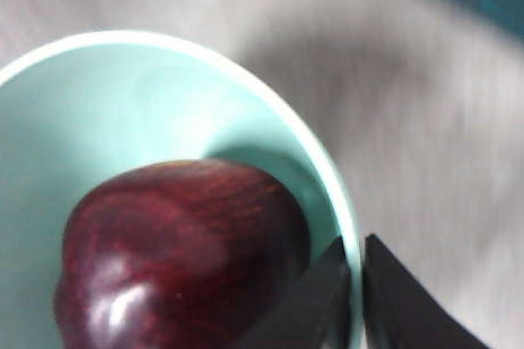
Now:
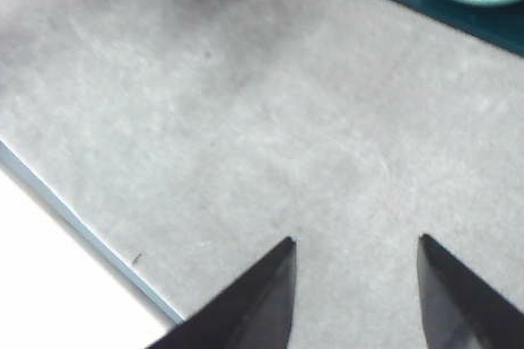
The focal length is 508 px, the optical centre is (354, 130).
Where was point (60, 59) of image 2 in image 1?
out of view
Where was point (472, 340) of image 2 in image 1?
on the gripper
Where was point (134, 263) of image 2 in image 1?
out of view
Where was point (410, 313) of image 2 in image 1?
out of view
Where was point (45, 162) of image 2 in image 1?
out of view
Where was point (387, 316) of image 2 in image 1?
out of view
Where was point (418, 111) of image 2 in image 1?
[380, 181]
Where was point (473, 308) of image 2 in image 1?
on the gripper
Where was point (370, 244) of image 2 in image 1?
out of view
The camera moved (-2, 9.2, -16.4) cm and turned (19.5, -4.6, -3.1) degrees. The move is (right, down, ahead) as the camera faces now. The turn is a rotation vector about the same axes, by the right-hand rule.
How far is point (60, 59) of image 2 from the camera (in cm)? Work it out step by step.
Match in image 1: out of view, so can't triangulate
Depth by eye ~ 44.7 cm
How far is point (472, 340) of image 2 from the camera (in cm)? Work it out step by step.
Match in image 1: it moves with the camera, so can't triangulate
Depth by eye ~ 8.0 cm
